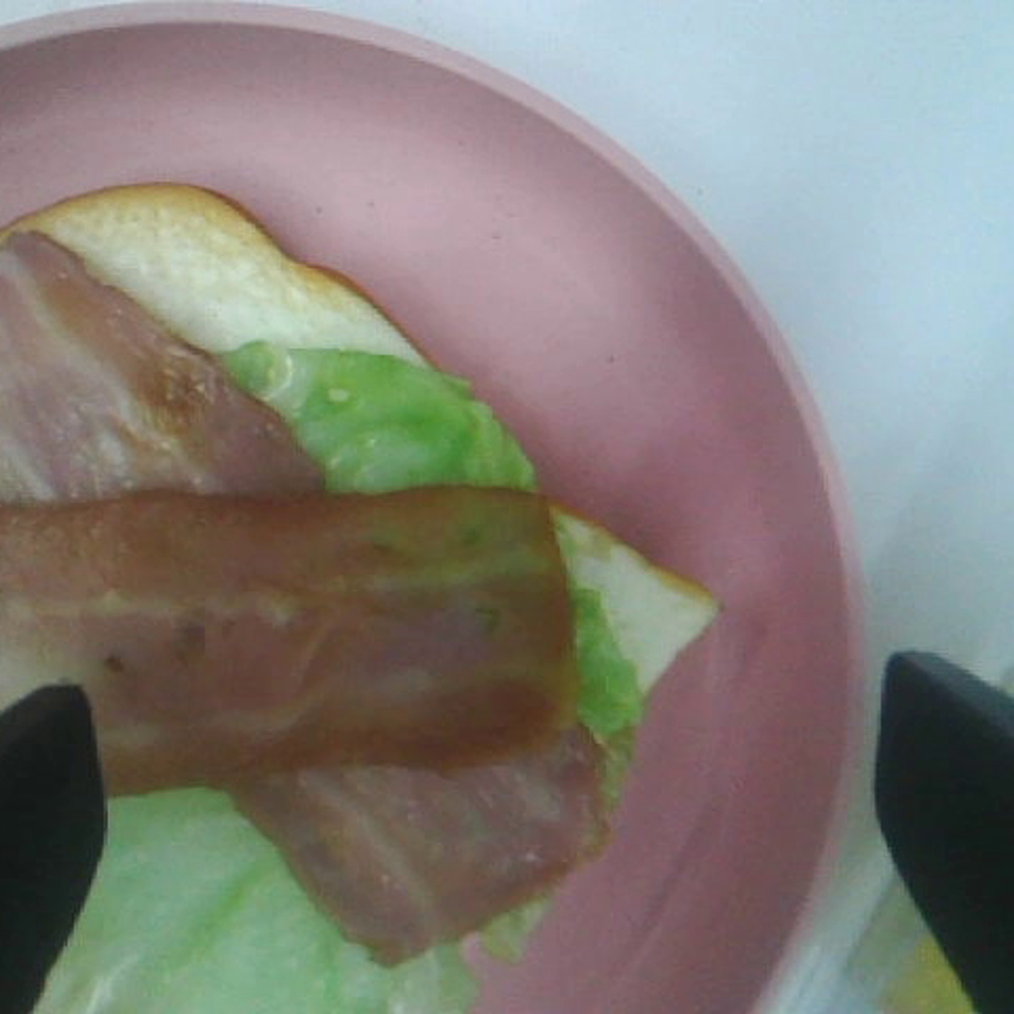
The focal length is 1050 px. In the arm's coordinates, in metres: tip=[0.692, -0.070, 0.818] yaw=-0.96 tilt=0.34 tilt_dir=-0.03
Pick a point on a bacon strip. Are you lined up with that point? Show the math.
Bacon strip: pixel (243, 634)
Where the gripper would land: (406, 636)
Error right in the picture ≈ -0.025 m
Error up in the picture ≈ 0.003 m
Picture right, in the arm's axes = (cos(yaw), sin(yaw)) = (cos(-0.96), sin(-0.96)) = (0.574, -0.819)
Picture up, in the arm's axes = (-sin(yaw), cos(yaw)) = (0.819, 0.574)
Move = error right · picture right + error up · picture up = -0.025 · (0.574, -0.819) + 0.003 · (0.819, 0.574) = (-0.012, 0.022) m
New position = tip + move = (0.692, -0.070) + (-0.012, 0.022) = (0.680, -0.048) m
Distance to move = √((-0.012)² + 0.022²) = 0.025 m
Lined up (within 0.02 m)? 0.025 ≥ 0.02, so no
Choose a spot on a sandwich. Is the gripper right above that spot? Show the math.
Sandwich: pixel (125, 406)
Where the gripper would land: (406, 636)
Error right in the picture ≈ -0.042 m
Error up in the picture ≈ 0.036 m
Picture right, in the arm's axes = (cos(yaw), sin(yaw)) = (cos(-0.96), sin(-0.96)) = (0.574, -0.819)
Picture up, in the arm's axes = (-sin(yaw), cos(yaw)) = (0.819, 0.574)
Move = error right · picture right + error up · picture up = -0.042 · (0.574, -0.819) + 0.036 · (0.819, 0.574) = (0.005, 0.055) m
New position = tip + move = (0.692, -0.070) + (0.005, 0.055) = (0.697, -0.015) m
Distance to move = √(0.005² + 0.055²) = 0.055 m
Lined up (within 0.02 m)? 0.055 ≥ 0.02, so no
